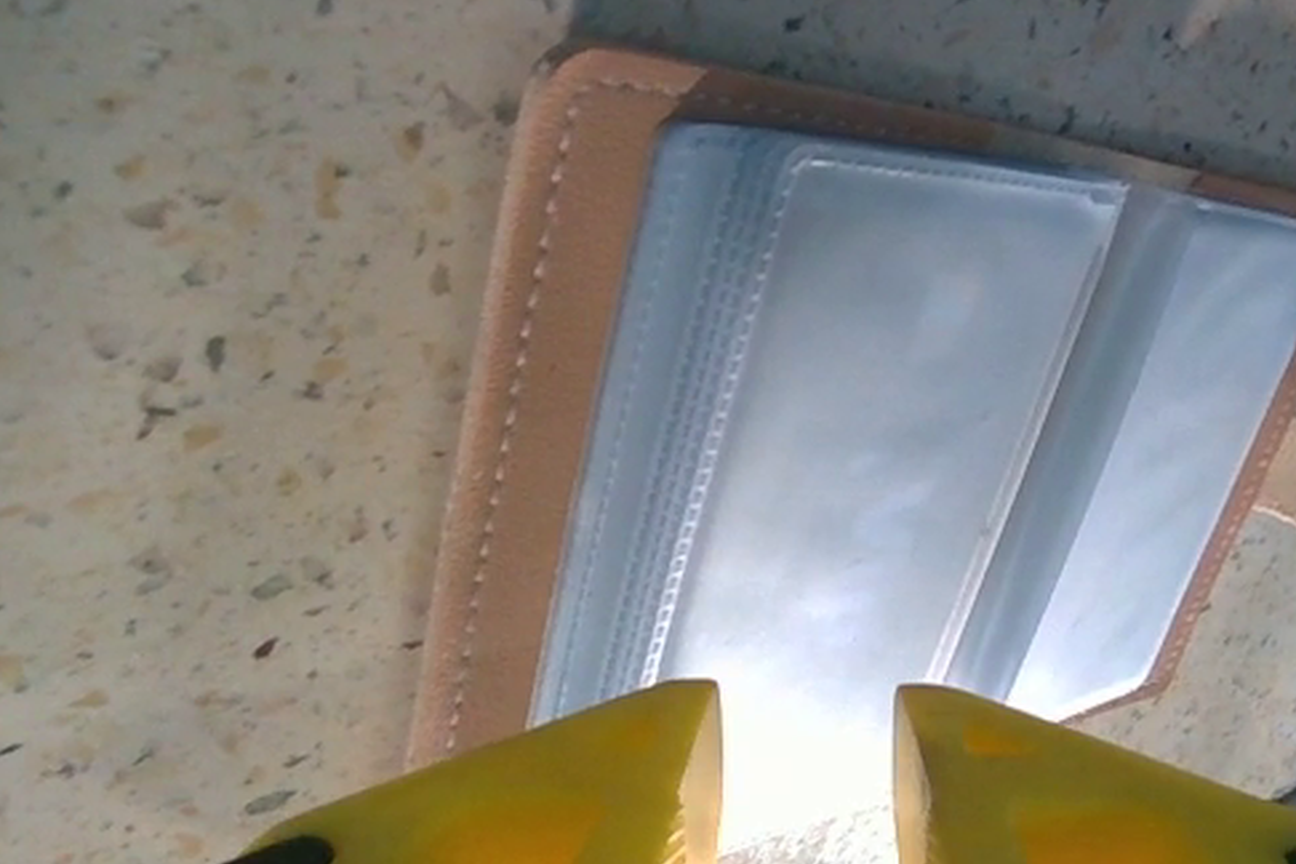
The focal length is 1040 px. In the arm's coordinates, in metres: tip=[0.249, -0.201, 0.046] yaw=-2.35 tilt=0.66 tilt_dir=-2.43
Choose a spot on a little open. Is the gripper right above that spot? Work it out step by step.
Little open: at (806, 788)
Where the gripper would land: (661, 583)
Offset right in the picture ≈ 0.017 m
Offset up in the picture ≈ -0.044 m
Picture right, in the arm's axes = (cos(yaw), sin(yaw)) = (cos(-2.35), sin(-2.35)) = (-0.703, -0.711)
Picture up, in the arm's axes = (-sin(yaw), cos(yaw)) = (0.711, -0.703)
Move = offset right · picture right + offset up · picture up = 0.017 · (-0.703, -0.711) + (-0.044) · (0.711, -0.703) = (-0.043, 0.019) m
Target = tip + move = (0.249, -0.201) + (-0.043, 0.019) = (0.206, -0.182) m
Length of the move = √((-0.043)² + 0.019²) = 0.047 m
Lined up (within 0.02 m)? 0.047 ≥ 0.02, so no
